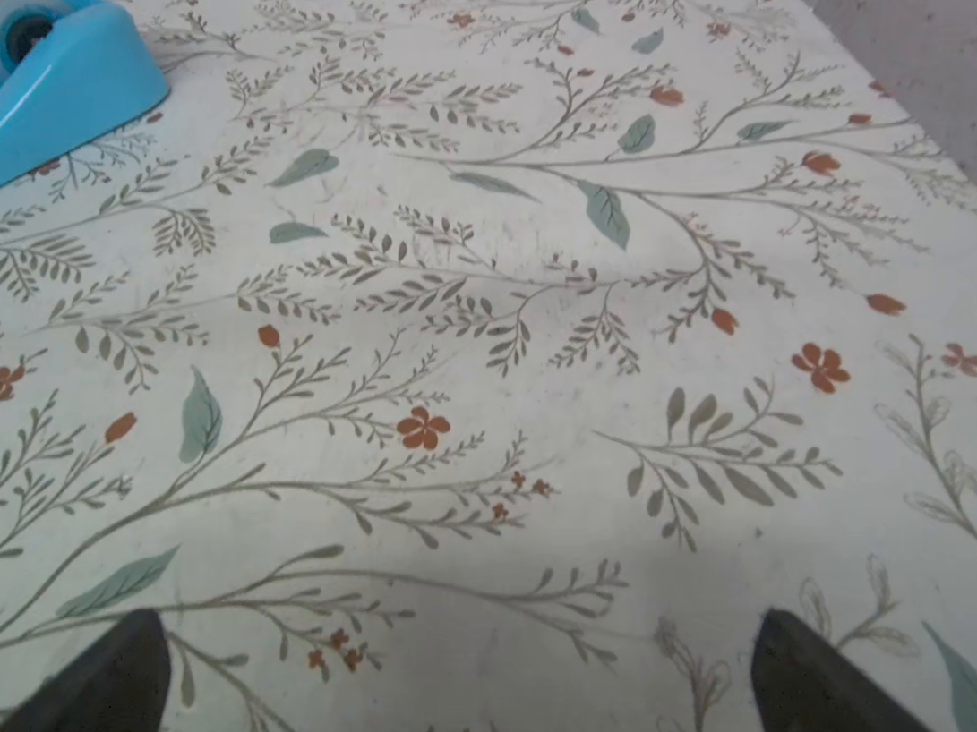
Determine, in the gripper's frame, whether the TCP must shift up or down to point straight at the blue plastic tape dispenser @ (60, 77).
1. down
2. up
2. up
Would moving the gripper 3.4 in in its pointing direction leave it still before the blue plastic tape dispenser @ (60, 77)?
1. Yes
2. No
1. Yes
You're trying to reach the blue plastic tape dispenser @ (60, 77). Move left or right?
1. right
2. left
2. left
